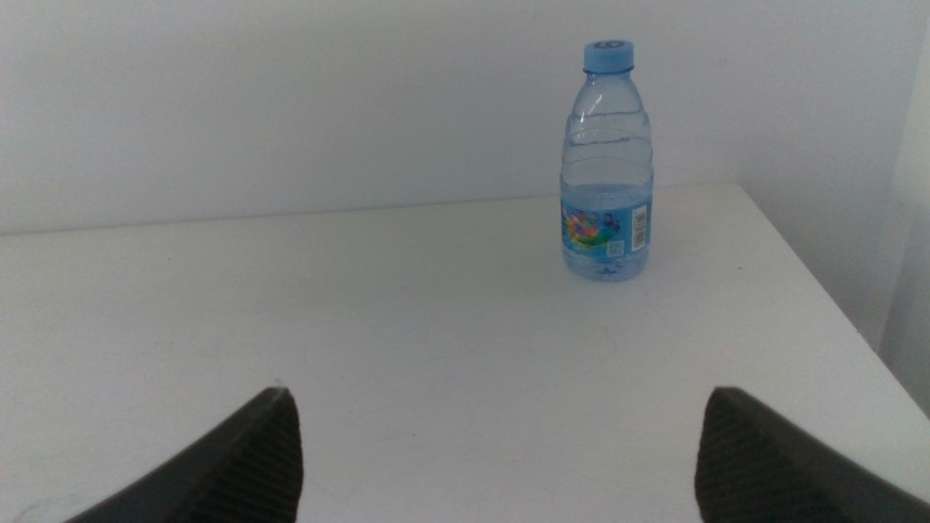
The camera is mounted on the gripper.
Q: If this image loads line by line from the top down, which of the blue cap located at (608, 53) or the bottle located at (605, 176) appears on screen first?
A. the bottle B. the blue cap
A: B
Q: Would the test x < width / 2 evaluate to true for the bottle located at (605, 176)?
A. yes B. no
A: B
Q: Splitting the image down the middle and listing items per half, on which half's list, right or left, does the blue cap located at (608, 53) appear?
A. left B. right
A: B
